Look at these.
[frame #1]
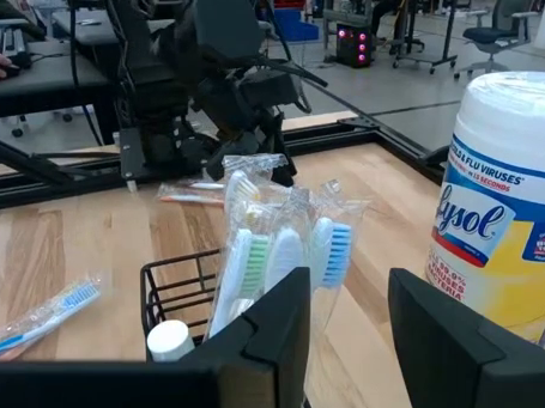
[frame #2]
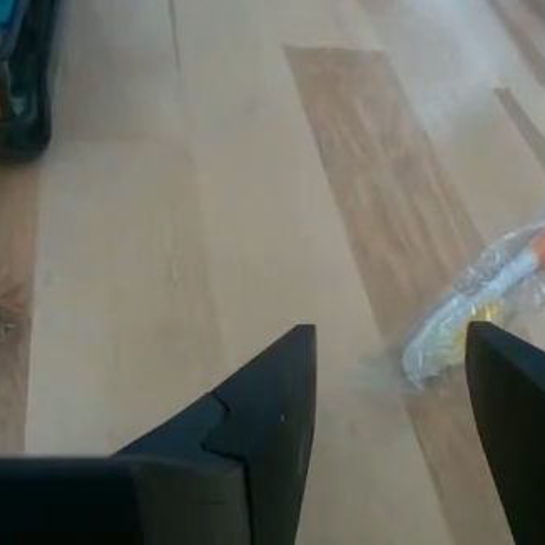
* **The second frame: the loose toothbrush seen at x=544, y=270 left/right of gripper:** right
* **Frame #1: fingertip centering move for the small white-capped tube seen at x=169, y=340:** left by 0.089 m, then down by 0.083 m
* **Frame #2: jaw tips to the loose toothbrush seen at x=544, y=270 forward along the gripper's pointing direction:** 0.070 m
